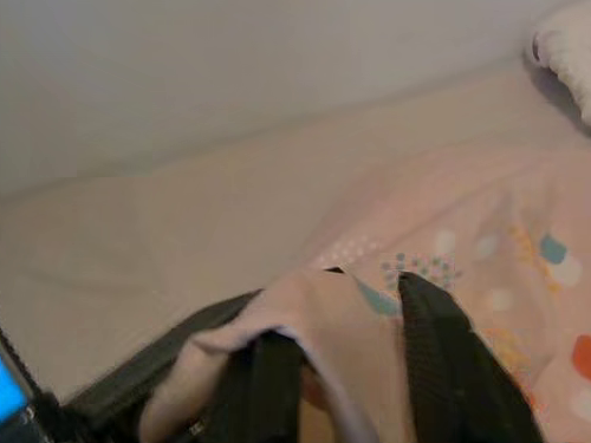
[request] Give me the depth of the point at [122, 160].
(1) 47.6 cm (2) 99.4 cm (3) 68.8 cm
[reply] (2)
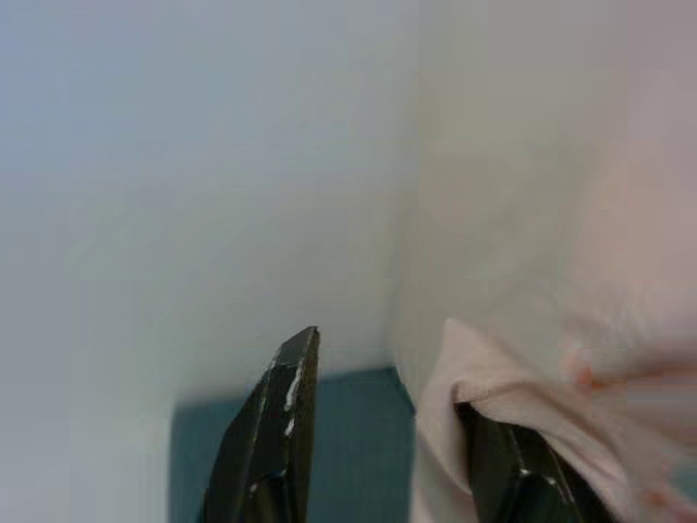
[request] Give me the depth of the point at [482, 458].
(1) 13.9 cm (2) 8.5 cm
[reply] (2)
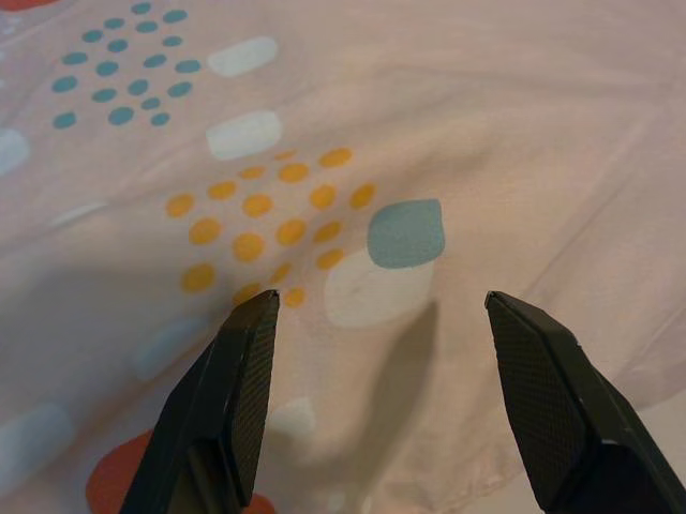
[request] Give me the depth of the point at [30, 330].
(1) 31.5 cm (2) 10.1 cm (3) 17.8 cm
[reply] (2)
